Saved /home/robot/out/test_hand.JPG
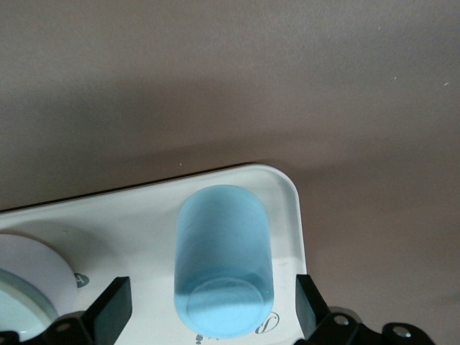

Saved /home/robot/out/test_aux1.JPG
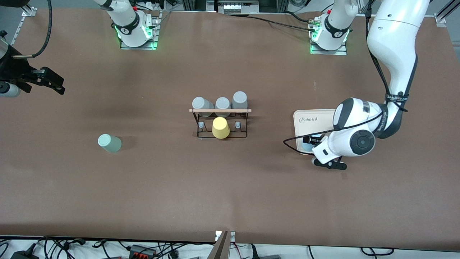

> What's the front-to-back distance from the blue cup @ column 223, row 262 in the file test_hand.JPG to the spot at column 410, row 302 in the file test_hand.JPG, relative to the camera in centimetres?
around 13.8 cm
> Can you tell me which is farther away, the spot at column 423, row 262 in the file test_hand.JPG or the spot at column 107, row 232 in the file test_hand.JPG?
the spot at column 423, row 262 in the file test_hand.JPG
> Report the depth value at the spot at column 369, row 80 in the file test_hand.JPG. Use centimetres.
around 20.1 cm
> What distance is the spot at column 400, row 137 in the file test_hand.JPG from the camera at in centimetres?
around 21.8 cm
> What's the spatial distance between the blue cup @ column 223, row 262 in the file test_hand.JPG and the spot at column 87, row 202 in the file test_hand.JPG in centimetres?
around 13.5 cm
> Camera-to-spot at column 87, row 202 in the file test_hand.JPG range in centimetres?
around 21.8 cm
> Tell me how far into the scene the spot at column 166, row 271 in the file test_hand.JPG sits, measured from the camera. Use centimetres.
around 24.7 cm
